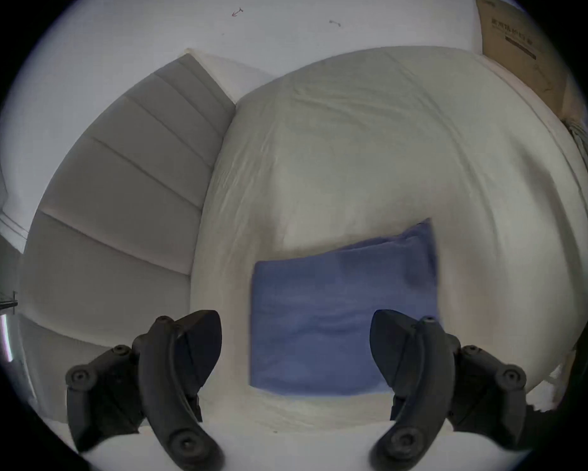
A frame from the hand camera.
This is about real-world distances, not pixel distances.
So how far is point (166, 284) from point (208, 363)? 307 mm
Let me know the depth of point (178, 112). 363 mm
Check whether point (444, 283) lies at a greater depth than point (227, 308). no
Please tell me the depth of point (208, 363) as seen from the camera. 72 mm
Of point (414, 221) and point (166, 284), which lies nearer to the camera? point (414, 221)
